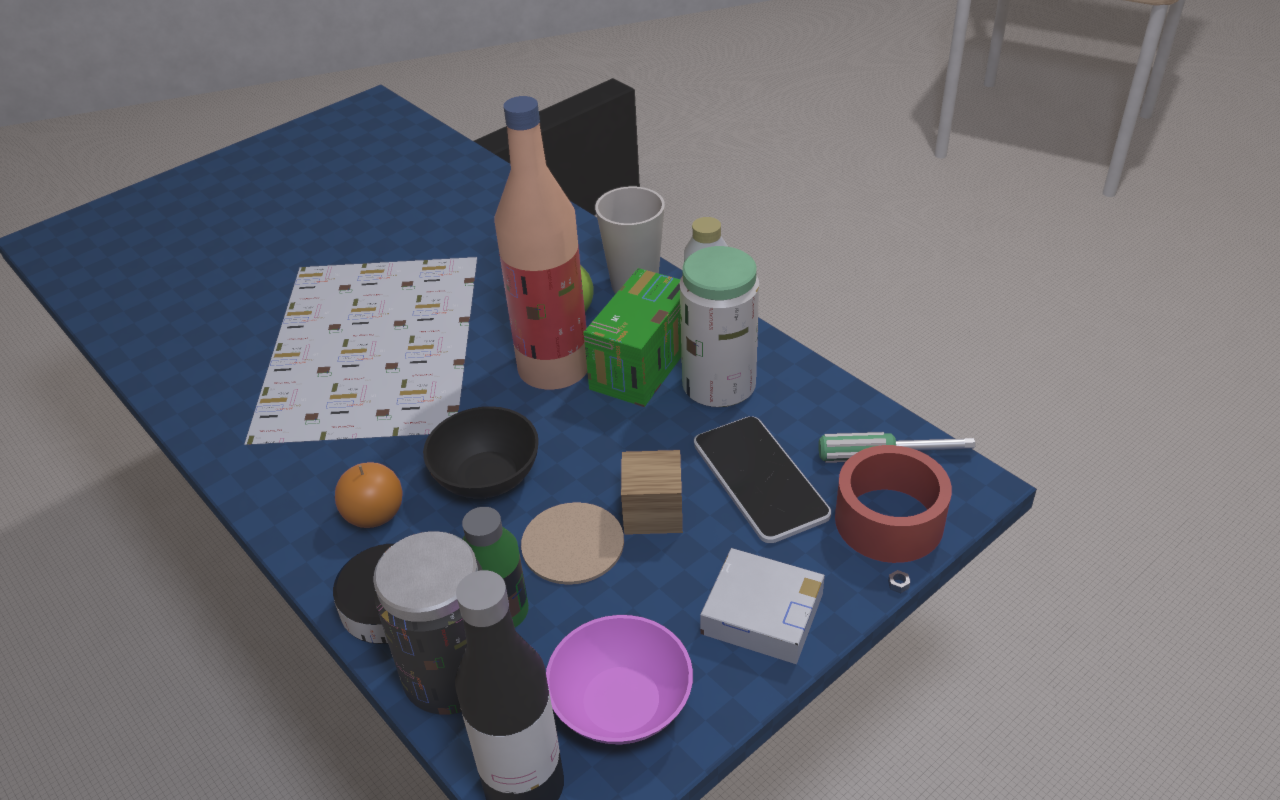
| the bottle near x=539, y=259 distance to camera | 1.06m |
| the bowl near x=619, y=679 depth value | 0.90m |
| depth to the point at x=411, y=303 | 1.28m |
